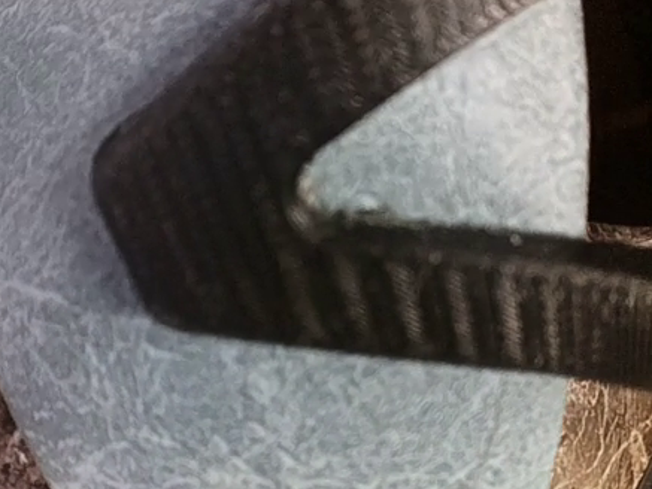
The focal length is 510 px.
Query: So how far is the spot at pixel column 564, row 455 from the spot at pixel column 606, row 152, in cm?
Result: ~17.3 cm
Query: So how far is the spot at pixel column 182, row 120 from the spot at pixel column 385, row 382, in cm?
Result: ~3.1 cm
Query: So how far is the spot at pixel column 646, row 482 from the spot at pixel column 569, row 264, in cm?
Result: ~27.5 cm
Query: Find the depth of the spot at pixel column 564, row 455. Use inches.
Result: ~8.0 in
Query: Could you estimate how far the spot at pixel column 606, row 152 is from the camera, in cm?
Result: ~8.4 cm
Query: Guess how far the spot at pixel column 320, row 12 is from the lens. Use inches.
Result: ~1.1 in
